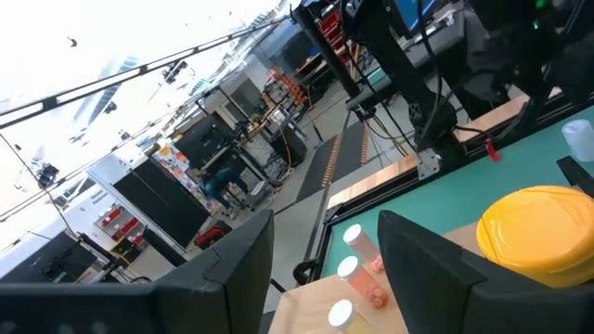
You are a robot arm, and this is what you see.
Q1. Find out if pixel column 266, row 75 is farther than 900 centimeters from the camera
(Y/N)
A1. N

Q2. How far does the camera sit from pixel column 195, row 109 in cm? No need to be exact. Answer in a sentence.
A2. Pixel column 195, row 109 sits 483 centimeters from the camera.

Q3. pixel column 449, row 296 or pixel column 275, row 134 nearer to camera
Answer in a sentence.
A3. Between pixel column 275, row 134 and pixel column 449, row 296, the nearer to the camera turns out to be pixel column 449, row 296.

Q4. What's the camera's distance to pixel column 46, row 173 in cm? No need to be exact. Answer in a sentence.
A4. The range from the camera to pixel column 46, row 173 is 385 centimeters.

